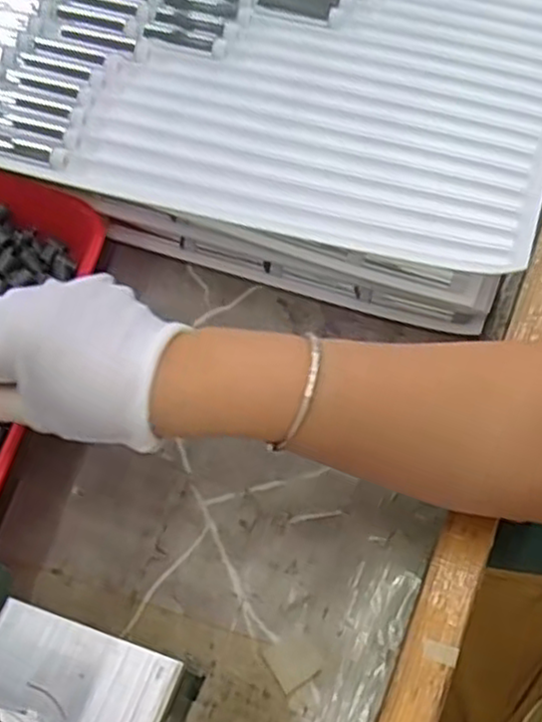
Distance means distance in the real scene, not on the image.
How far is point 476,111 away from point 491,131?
20 mm

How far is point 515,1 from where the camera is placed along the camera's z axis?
21.80 inches

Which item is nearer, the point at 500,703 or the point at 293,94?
the point at 500,703

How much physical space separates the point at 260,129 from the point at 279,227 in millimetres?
83

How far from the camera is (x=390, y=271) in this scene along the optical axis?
45.9 cm

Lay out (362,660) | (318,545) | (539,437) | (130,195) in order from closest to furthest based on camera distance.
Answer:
(539,437) → (362,660) → (318,545) → (130,195)

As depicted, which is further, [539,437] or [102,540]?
[102,540]

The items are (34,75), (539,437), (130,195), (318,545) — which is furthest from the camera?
(34,75)

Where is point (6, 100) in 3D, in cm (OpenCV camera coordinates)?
(-17.0, -16.3, 51.1)

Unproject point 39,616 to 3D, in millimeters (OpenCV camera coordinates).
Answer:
(-117, 131, 354)

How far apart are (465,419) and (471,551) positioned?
0.330 ft

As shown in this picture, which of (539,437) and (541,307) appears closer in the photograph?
(539,437)

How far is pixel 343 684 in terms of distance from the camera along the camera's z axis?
0.374 meters

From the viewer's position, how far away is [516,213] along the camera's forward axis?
451 mm

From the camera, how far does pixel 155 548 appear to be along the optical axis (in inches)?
16.75

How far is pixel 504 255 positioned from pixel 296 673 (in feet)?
0.868

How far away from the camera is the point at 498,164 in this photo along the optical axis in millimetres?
475

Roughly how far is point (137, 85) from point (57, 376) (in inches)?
10.15

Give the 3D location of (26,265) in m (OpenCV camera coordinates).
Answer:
(-0.159, -0.058, 0.497)

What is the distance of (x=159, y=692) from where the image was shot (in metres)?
0.333

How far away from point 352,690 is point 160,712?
107mm

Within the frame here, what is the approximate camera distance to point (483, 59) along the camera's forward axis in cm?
52.7

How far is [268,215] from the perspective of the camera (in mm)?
455
